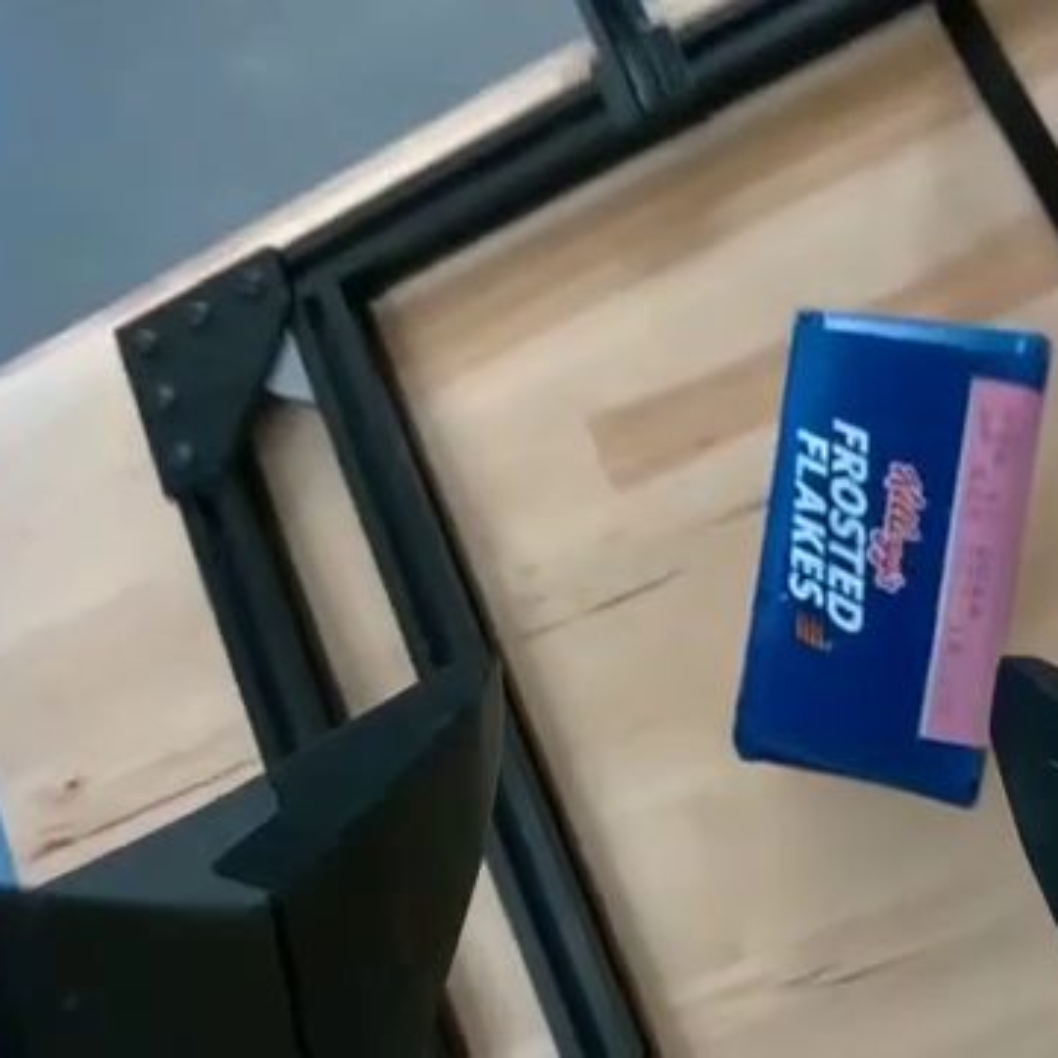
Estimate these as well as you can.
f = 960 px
Is the small blue cardboard cereal box more than 82 millimetres in width? Yes or no?

No

what length is the small blue cardboard cereal box
(in mm) No need to be exact. Don't use digits.

Seventy millimetres

